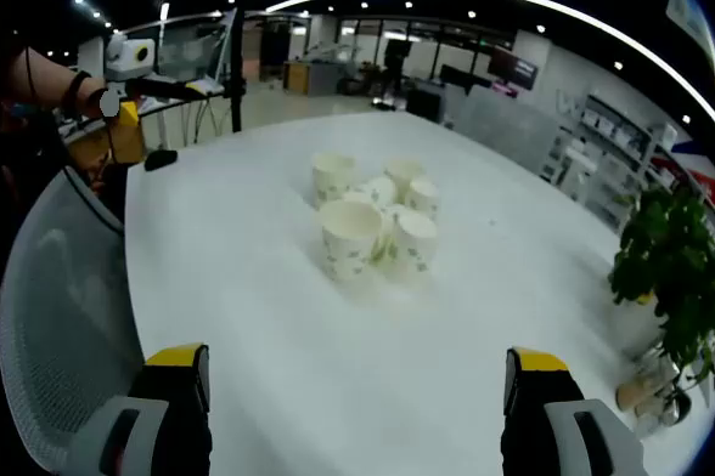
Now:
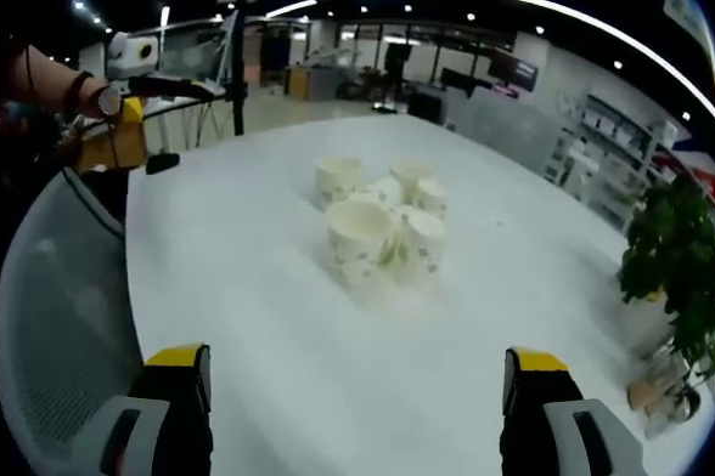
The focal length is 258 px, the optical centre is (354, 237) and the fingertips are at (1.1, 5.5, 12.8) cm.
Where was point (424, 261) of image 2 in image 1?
[414, 260]
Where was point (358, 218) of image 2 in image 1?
[350, 217]
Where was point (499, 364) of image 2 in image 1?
[498, 365]
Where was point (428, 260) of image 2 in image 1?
[418, 259]
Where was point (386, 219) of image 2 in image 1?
[377, 219]
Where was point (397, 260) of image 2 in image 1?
[387, 258]
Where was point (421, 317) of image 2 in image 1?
[411, 314]
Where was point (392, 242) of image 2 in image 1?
[382, 241]
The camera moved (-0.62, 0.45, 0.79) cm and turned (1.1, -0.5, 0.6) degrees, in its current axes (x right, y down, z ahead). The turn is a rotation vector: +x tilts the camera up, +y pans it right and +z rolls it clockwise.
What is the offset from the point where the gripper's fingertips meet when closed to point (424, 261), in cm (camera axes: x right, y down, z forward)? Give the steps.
In image 1: (414, 260)
Lens distortion: small
Corrected for the turn = (414, 260) rotated by (-1.1, 0.5, -0.6) degrees = (417, 264)
Disparity in x = 417 - 424 = -7 px, too small to triangulate
Estimated depth: about 28.4 cm
Right of the camera: about 8.0 cm
Down from the camera: about 2.8 cm
From the fingertips = (right, down, depth) - fingertips = (8.0, 2.8, 28.4) - (1.1, 5.5, 12.8) = (6.9, -2.7, 15.6) cm
Between the fingers? no
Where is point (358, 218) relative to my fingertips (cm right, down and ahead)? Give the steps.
In image 1: (350, 217)
Lens distortion: small
Corrected for the turn = (350, 217) rotated by (-1.1, 0.5, -0.6) degrees = (352, 222)
Disparity in x = 352 - 358 = -6 px, too small to triangulate
Estimated depth: about 28.5 cm
Right of the camera = (x - centre x) * depth / focal length = (358 - 354) * 28.5 / 258 = 0.4 cm
Down from the camera = (y - centre y) * depth / focal length = (218 - 237) * 28.5 / 258 = -2.1 cm
From the fingertips = (right, down, depth) - fingertips = (0.4, -2.1, 28.5) - (1.1, 5.5, 12.8) = (-0.7, -7.6, 15.7) cm
Between the fingers? no
